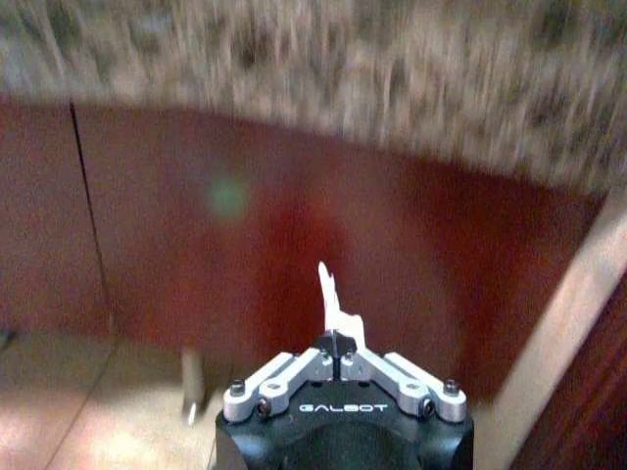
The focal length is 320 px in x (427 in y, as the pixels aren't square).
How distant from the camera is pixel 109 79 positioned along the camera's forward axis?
0.354 metres

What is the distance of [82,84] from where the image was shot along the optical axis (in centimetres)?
35.2

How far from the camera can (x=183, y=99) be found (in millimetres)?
375

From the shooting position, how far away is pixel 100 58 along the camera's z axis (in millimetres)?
343

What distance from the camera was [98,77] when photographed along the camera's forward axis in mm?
351

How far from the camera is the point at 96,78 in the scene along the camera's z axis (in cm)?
35.2

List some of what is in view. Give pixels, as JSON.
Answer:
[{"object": "white paper strip", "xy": [332, 299]}]
